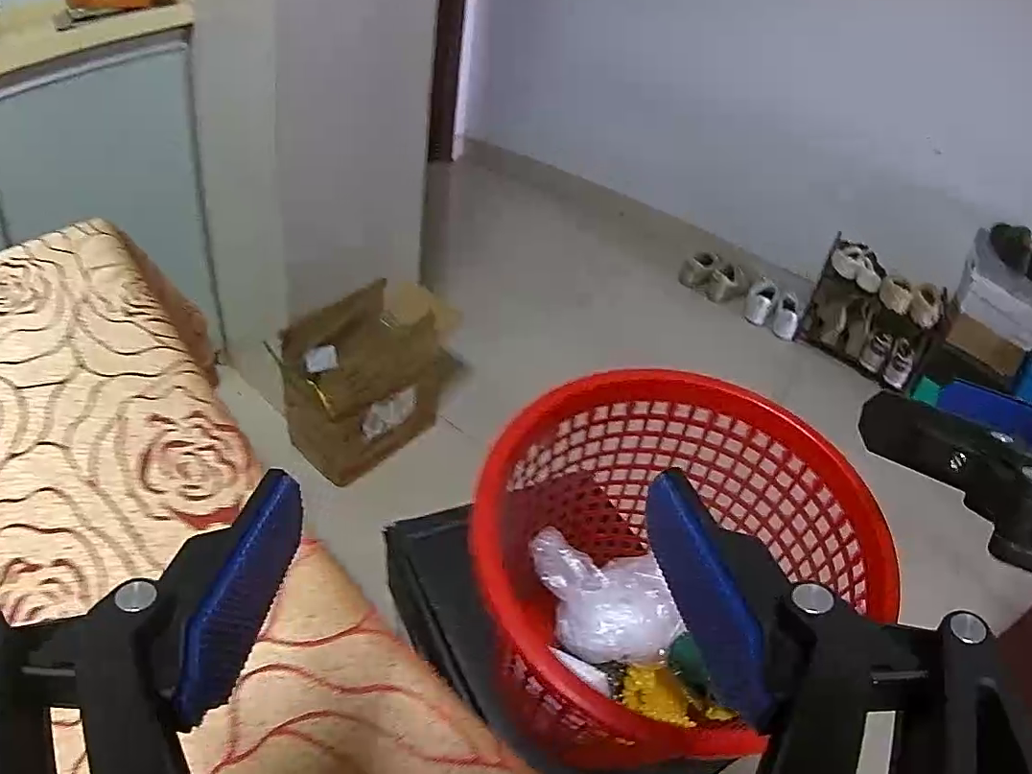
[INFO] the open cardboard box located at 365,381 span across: 37 centimeters
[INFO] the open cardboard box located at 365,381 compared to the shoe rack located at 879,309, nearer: the open cardboard box
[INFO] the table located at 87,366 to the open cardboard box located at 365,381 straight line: 71 centimeters
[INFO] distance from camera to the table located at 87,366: 26 centimeters
